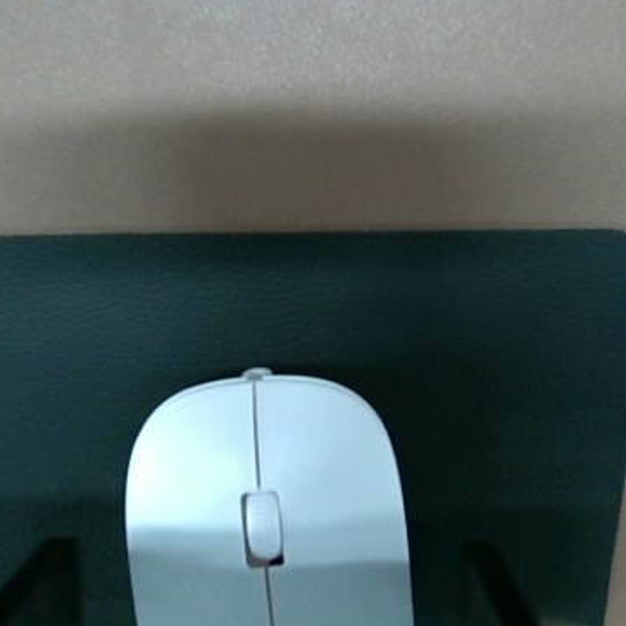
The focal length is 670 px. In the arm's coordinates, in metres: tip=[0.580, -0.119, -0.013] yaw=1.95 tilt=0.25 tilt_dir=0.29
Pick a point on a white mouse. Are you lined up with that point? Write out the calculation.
White mouse: at (268, 547)
Going straight down, the gripper lands at: (270, 558)
Error right in the image: about 0.002 m
Error up in the image: about 0.022 m
Image right, in the arm's axes = (cos(yaw), sin(yaw)) = (cos(1.95), sin(1.95)) = (-0.370, 0.929)
Image up, in the arm's axes = (-sin(yaw), cos(yaw)) = (-0.929, -0.370)
Move = error right * image right + error up * image up = 0.002 * (-0.370, 0.929) + 0.022 * (-0.929, -0.370) = (-0.021, -0.006) m
Target = tip + move = (0.580, -0.119) + (-0.021, -0.006) = (0.559, -0.125) m
Length of the move = sqrt((-0.021)^2 + (-0.006)^2) = 0.022 m
Lined up (within 0.02 m)? 0.022 >= 0.02, so no
